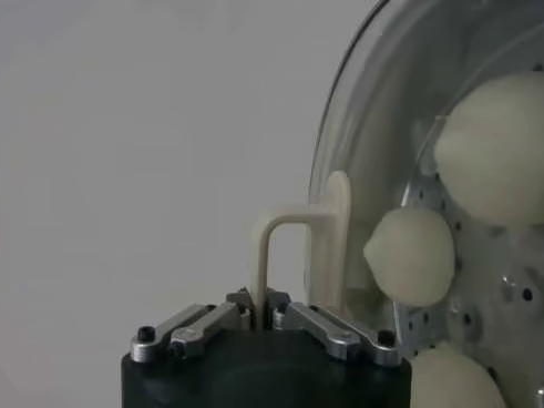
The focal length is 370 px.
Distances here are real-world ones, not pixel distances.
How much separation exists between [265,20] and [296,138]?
149mm

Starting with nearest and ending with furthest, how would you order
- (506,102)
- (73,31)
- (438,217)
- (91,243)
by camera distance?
(506,102) < (438,217) < (73,31) < (91,243)

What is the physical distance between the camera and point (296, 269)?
1.766 ft

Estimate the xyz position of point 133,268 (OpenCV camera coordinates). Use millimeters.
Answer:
(-193, 90, 493)

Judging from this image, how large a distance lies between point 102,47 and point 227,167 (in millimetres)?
210

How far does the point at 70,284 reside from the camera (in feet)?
1.58

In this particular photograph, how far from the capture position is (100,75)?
42.8 cm

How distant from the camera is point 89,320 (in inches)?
19.71

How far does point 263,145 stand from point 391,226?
24.5cm

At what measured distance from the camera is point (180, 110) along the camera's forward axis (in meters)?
0.45

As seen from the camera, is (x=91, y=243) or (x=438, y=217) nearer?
(x=438, y=217)

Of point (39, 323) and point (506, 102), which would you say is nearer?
point (506, 102)

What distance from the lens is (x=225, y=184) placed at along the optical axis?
48.3 cm

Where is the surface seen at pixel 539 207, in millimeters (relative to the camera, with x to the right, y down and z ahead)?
(144, 2, 208)

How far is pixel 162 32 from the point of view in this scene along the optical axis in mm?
431

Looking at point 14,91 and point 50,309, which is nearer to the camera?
point 14,91

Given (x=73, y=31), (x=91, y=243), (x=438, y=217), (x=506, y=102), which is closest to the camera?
(x=506, y=102)

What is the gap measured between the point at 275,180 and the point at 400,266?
26.2cm

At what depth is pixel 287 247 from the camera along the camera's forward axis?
52.8cm

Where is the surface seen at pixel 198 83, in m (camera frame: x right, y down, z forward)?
(-0.092, -0.150, 0.449)

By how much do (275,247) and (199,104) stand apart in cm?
22.3

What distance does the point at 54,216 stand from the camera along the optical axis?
0.46 meters

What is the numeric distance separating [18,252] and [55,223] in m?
0.07
